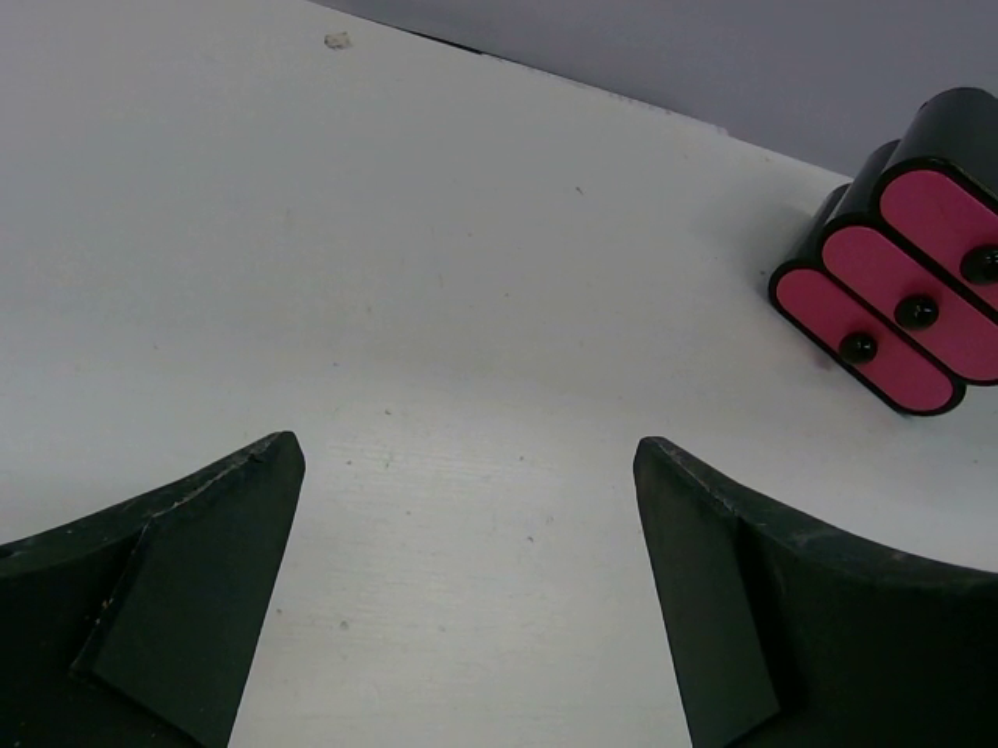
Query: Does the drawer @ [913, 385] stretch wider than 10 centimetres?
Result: no
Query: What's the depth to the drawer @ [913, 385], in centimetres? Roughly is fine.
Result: 54 centimetres
